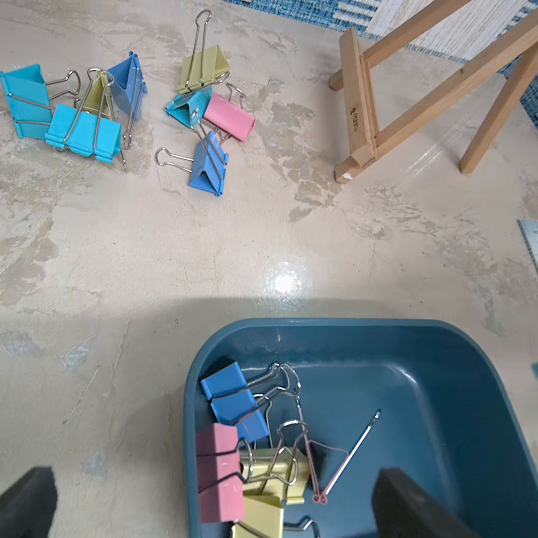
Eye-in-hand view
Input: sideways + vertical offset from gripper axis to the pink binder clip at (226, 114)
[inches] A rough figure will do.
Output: Just 0 inches right and 3 inches up.
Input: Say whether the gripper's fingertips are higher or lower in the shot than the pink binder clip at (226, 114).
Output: In the shot, the gripper's fingertips appear lower than the pink binder clip at (226, 114).
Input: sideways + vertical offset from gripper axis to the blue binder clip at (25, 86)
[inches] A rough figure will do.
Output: Just 6 inches left and 4 inches up.
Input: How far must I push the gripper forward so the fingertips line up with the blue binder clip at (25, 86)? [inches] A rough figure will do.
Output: 9 inches in the pointing direction.
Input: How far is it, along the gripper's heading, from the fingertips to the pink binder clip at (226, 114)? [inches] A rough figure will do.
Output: Approx. 13 inches.
